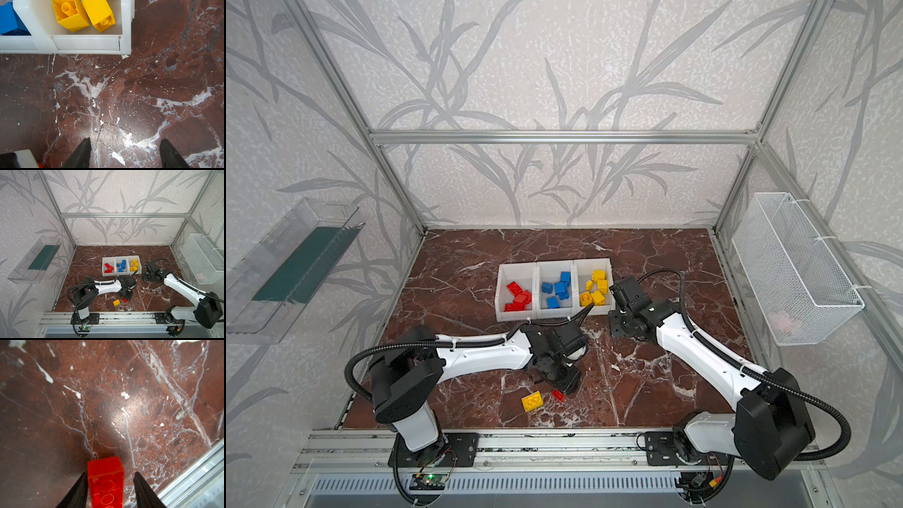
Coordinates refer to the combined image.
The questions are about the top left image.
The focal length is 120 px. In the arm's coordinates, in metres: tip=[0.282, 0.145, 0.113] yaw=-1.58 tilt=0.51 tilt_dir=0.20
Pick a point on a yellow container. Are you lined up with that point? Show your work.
Yellow container: pixel (126, 12)
Spot straight below the gripper: (132, 109)
Offset right in the picture ≈ -0.003 m
Offset up in the picture ≈ 0.112 m
Picture right, in the arm's axes = (cos(yaw), sin(yaw)) = (cos(-1.58), sin(-1.58)) = (-0.009, -1.000)
Picture up, in the arm's axes = (-sin(yaw), cos(yaw)) = (1.000, -0.009)
Move = offset right × picture right + offset up × picture up = -0.003 × (-0.009, -1.000) + 0.112 × (1.000, -0.009) = (0.112, 0.002) m
Target = tip + move = (0.282, 0.145) + (0.112, 0.002) = (0.394, 0.147) m
Distance to move = √(0.112² + 0.002²) = 0.112 m
Lined up (within 0.02 m)? 0.112 ≥ 0.02, so no
